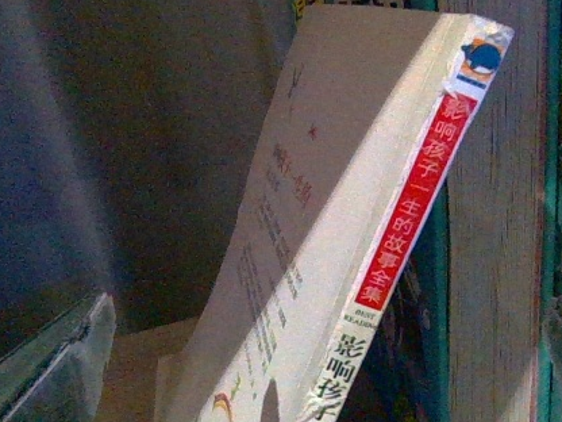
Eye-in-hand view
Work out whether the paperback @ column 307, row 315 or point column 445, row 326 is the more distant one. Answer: Point column 445, row 326.
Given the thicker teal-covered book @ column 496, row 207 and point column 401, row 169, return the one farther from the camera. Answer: The thicker teal-covered book @ column 496, row 207.
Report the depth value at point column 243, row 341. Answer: 18 centimeters.
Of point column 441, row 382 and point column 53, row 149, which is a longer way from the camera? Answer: Point column 53, row 149.
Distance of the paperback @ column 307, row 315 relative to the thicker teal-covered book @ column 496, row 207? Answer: 7 centimeters.
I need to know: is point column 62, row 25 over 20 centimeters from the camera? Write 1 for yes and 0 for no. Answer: 1
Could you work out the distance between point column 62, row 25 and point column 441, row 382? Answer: 36 centimeters.
